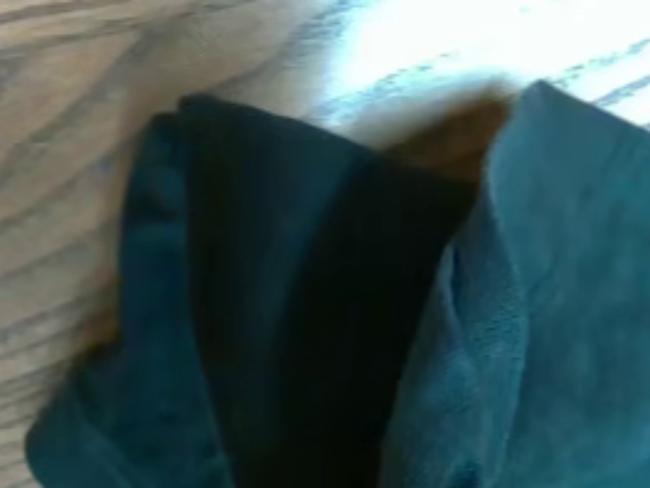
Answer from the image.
<question>In this picture, how far from the camera is pixel column 609, row 181 in centimeters?</question>
<answer>18.9 cm</answer>
<question>how far pixel column 198, row 97 from pixel column 609, row 181
[centimeters]</question>
<answer>9.9 cm</answer>
<question>What's the depth to pixel column 547, row 119 in centimeters?</question>
<answer>18.5 cm</answer>
<question>What's the distance between pixel column 60, row 245 and pixel column 437, row 237 in centimeters?</question>
<answer>8.9 cm</answer>
<question>Find the real distance, not the image one, between pixel column 242, row 314 and pixel column 547, row 119. [centimeters]</question>
<answer>8.4 cm</answer>
<question>What's the camera's distance to pixel column 210, row 48 in centimeters?</question>
<answer>18.4 cm</answer>
<question>Estimate the distance from the camera to pixel column 242, row 314. [centimeters]</question>
<answer>18.7 cm</answer>
